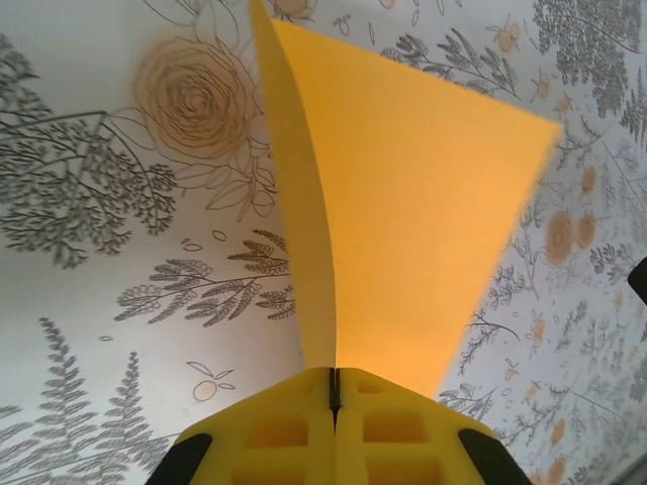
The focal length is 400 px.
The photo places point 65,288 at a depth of 11.7 cm.
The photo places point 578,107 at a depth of 27.3 cm.
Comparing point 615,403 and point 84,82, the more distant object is point 615,403.
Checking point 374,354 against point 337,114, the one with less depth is point 337,114.
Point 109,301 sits 12.5 cm from the camera.
